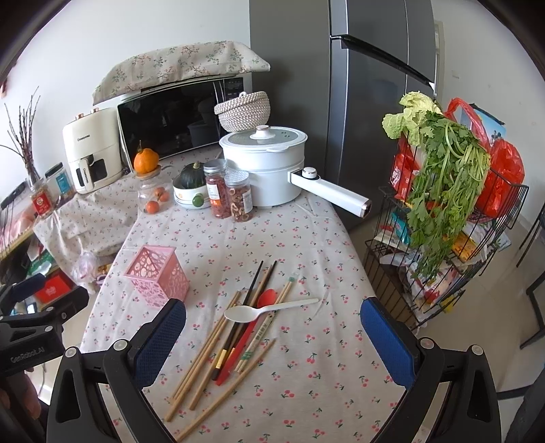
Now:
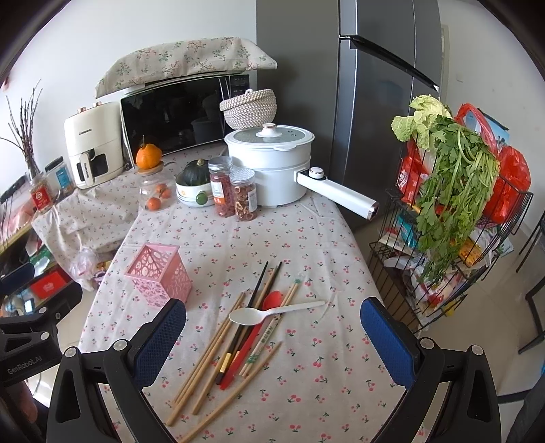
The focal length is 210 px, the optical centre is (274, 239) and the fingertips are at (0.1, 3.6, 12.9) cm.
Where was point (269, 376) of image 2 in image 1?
[264, 372]
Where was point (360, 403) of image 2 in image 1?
[354, 399]
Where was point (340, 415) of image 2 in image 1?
[333, 411]
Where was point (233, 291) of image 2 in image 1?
[229, 290]
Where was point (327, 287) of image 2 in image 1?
[321, 285]
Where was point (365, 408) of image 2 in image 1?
[358, 404]
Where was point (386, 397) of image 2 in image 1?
[379, 393]
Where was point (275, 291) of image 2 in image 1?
[269, 289]
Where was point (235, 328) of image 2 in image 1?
[230, 325]
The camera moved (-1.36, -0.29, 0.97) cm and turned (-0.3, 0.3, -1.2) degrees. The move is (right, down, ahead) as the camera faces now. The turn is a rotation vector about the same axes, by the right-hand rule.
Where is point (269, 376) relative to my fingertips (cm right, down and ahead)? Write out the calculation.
Same point in image 1: (264, 372)
Lens distortion: too large to triangulate
Estimated depth ≈ 25.4 cm
Right of the camera ≈ -0.6 cm
Down from the camera ≈ 19.4 cm
Offset = (right, down, depth) - fingertips = (-0.6, 19.4, 25.4) - (0.1, 3.6, 12.9) = (-0.7, 15.8, 12.5) cm
If I closed now, would that point be between the fingertips? no
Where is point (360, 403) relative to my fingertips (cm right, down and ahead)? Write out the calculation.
Same point in image 1: (354, 399)
Lens distortion: too large to triangulate
Estimated depth ≈ 20.6 cm
Right of the camera ≈ 11.9 cm
Down from the camera ≈ 22.5 cm
Offset = (right, down, depth) - fingertips = (11.9, 22.5, 20.6) - (0.1, 3.6, 12.9) = (11.8, 18.9, 7.7) cm
If I closed now, would that point be between the fingertips? no
